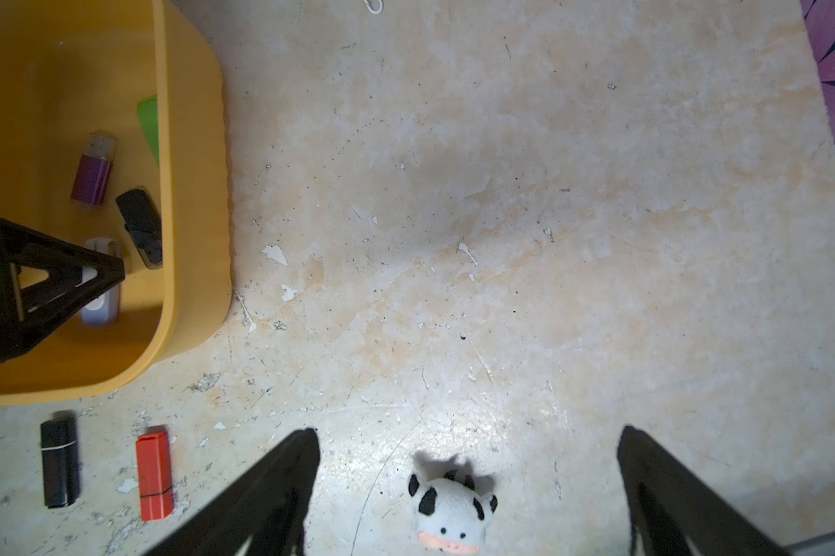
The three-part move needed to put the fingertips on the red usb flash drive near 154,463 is 22 cm to the left, 13 cm down and 8 cm forward.
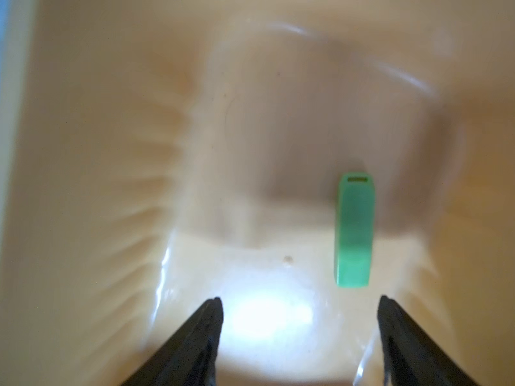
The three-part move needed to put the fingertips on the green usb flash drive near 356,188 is 3 cm to the right, 4 cm up and 4 cm forward.
